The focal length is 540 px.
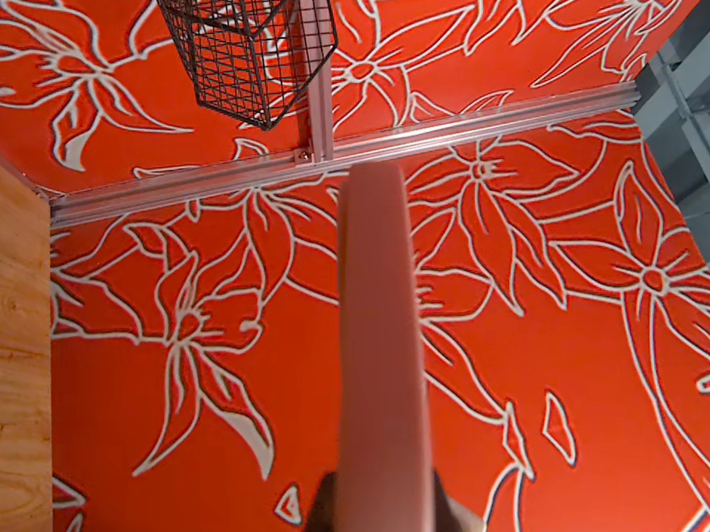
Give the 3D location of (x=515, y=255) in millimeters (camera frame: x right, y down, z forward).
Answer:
(246, -19, 828)

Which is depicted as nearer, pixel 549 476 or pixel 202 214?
pixel 549 476

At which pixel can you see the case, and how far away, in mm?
(377,310), 76 mm

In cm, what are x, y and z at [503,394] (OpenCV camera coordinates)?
(20.6, 16.0, 77.5)

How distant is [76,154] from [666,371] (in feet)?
2.817

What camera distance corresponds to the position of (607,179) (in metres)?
0.866

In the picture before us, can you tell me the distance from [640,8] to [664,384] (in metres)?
0.490

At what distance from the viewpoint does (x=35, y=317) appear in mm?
674

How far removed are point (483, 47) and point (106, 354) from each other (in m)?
0.651

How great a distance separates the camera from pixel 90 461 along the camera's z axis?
29.42 inches

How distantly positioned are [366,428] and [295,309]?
0.740 m

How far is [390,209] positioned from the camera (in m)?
0.084

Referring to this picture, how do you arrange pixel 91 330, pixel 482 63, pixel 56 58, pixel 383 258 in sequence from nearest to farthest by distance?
pixel 383 258 < pixel 56 58 < pixel 482 63 < pixel 91 330

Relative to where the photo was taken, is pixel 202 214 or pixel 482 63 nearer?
pixel 482 63

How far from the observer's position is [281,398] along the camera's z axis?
773mm

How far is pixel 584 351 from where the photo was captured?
31.21 inches

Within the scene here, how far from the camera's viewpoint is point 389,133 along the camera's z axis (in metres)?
0.852

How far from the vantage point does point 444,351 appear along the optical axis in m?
0.791
